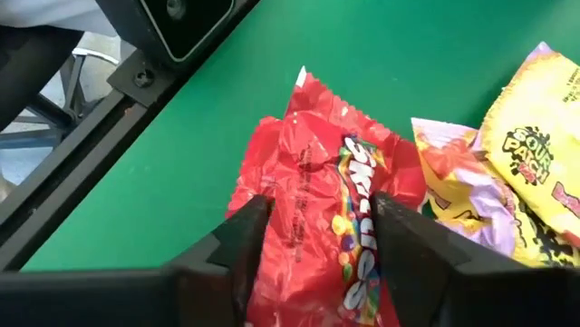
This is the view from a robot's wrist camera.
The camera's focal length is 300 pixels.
[INFO] Wrist camera up/down from the gripper axis toward the red packet located at (x=313, y=200): up
